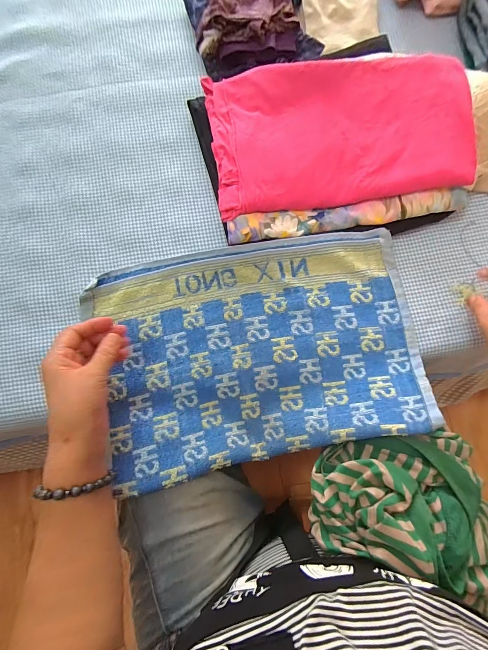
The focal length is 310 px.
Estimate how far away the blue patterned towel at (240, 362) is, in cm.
39.4
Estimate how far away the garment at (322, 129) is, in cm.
39.6
